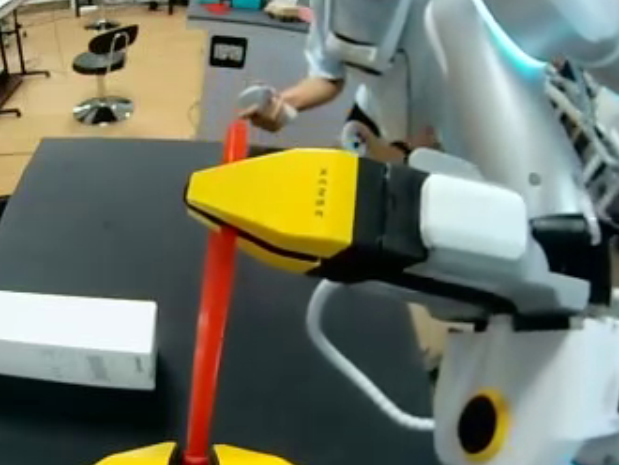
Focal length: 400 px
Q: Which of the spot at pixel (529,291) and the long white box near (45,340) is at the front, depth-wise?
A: spot at pixel (529,291)
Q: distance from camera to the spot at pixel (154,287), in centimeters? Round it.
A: 53
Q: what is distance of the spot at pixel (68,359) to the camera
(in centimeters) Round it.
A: 34
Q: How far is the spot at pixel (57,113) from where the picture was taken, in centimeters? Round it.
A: 206
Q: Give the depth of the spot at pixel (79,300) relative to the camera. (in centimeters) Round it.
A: 36
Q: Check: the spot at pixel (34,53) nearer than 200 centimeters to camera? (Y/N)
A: N
